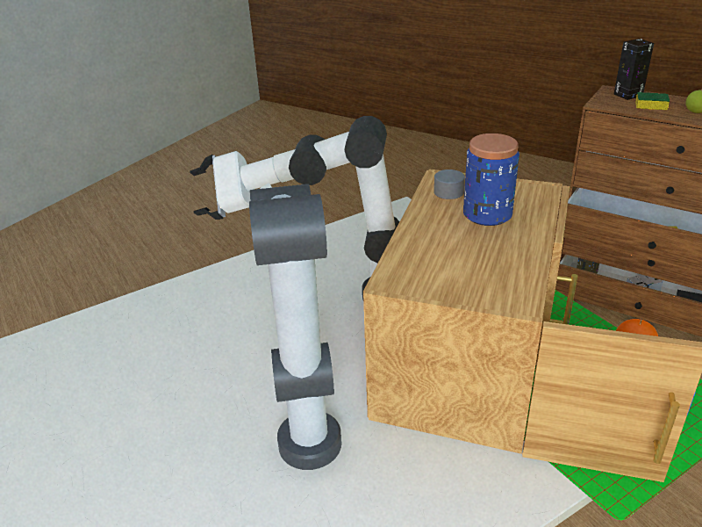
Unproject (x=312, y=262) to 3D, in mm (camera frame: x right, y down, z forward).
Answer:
(-51, -2, 881)

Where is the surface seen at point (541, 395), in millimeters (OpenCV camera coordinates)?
(295, 204, 1027)

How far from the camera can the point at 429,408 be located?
1132mm

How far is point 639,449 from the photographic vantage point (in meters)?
1.035

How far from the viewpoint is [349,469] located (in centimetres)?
111.0

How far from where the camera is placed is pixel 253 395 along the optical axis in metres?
1.261

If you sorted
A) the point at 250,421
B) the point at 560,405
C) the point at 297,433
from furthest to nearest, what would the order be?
1. the point at 250,421
2. the point at 297,433
3. the point at 560,405

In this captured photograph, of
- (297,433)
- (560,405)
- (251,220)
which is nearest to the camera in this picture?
(251,220)

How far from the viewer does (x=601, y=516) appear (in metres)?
1.949

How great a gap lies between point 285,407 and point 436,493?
32.3 cm

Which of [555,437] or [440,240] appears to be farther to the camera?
[440,240]

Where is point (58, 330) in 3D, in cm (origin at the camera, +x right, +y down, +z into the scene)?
(-63.8, 14.6, 144.7)

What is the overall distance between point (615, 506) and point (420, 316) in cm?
42.2

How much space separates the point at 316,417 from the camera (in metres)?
1.078

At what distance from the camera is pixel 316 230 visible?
2.688 ft

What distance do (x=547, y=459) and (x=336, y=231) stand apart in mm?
852

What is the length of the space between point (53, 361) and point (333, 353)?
577 mm

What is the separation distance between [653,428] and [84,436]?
0.955 m

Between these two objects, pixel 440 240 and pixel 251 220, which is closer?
pixel 251 220

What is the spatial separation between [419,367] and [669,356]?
1.223 feet

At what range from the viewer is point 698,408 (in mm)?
1189

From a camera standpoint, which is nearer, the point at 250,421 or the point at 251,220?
the point at 251,220

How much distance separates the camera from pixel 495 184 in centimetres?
114.1
